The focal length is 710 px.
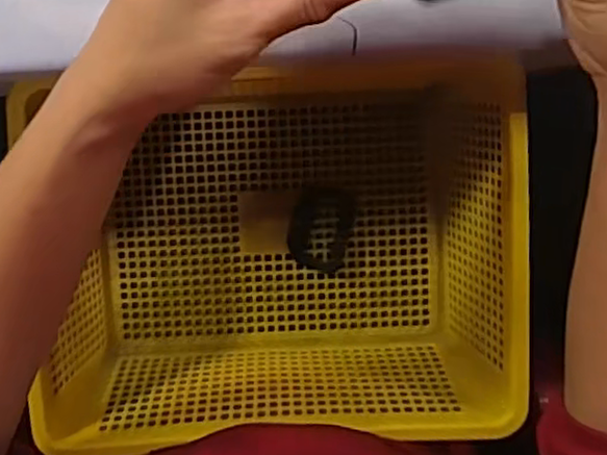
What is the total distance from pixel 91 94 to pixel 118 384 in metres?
0.301

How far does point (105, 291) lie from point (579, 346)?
1.057ft

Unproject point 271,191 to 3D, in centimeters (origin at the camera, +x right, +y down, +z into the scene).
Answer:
(-2.4, -2.8, 51.8)

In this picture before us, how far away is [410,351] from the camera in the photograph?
1.742 ft

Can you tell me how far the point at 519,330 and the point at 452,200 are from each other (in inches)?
4.49

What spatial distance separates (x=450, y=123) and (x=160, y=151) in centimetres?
21.0

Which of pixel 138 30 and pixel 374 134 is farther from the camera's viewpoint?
pixel 374 134

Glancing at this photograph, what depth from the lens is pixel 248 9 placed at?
0.790 feet

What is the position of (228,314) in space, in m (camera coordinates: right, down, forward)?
(-0.057, 0.063, 0.543)

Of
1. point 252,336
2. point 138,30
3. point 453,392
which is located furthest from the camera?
point 252,336

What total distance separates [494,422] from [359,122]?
0.213m

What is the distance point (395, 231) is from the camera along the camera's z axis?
53.1 cm

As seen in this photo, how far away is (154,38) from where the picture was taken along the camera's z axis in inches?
9.44

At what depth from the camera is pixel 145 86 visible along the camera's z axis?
24.9 cm

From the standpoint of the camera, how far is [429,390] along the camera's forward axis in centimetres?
48.9

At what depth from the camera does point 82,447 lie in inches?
17.77

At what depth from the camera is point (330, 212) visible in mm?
523

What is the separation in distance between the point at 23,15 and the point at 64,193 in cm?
11.0

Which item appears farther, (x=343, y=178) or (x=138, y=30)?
(x=343, y=178)

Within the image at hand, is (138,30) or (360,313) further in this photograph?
(360,313)

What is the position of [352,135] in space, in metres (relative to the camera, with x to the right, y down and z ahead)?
(0.035, -0.068, 0.511)

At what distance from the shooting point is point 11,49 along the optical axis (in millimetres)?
332

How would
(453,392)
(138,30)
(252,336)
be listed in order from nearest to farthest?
1. (138,30)
2. (453,392)
3. (252,336)
